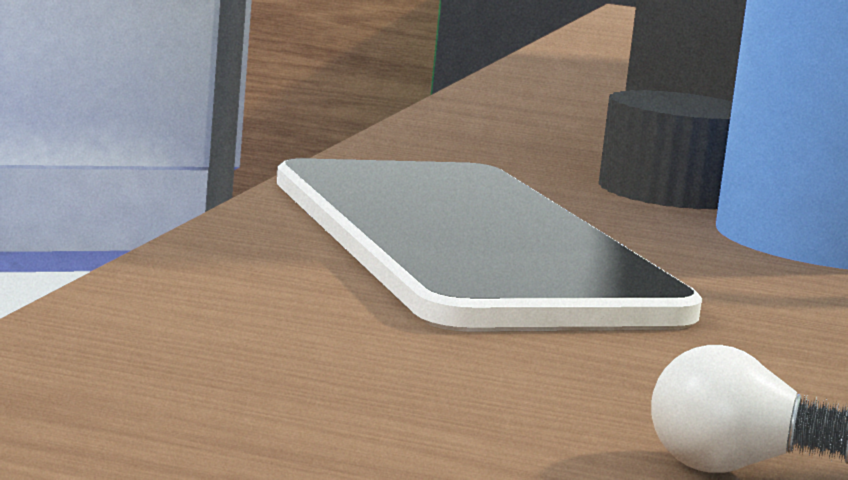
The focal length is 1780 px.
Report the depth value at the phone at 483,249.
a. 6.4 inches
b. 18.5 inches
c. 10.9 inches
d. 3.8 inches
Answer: b.
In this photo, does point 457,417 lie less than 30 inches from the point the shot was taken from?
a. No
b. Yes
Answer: b.
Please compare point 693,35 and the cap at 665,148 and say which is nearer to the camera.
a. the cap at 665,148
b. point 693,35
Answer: a.
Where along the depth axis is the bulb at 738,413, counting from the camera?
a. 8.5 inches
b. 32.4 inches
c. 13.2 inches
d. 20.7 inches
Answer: c.
